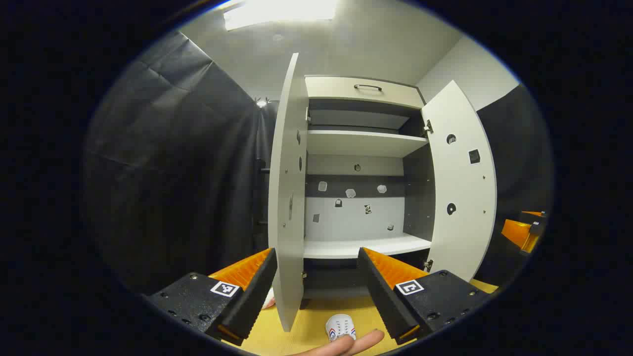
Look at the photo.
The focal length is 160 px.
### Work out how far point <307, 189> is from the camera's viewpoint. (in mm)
Depth: 710 mm.

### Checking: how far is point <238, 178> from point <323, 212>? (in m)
Roughly 0.530 m in a straight line.

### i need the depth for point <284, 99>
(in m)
Around 0.243 m.

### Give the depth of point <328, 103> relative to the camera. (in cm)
The depth is 56.8 cm.

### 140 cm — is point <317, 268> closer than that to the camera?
yep

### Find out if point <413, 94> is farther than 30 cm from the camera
yep

